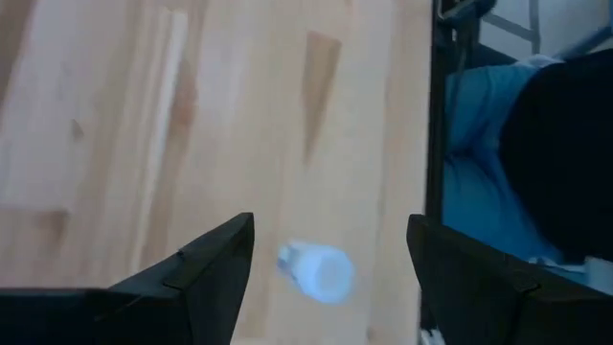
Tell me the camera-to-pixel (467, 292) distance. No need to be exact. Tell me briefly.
In this image, the depth of pixel (467, 292) is roughly 3 inches.

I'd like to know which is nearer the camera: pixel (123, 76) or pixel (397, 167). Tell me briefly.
Between pixel (123, 76) and pixel (397, 167), the one closer to the camera is pixel (123, 76).

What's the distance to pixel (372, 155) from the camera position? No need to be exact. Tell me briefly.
The distance from the camera to pixel (372, 155) is 11 inches.

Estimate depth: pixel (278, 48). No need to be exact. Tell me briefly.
The camera is separated from pixel (278, 48) by 10 inches.

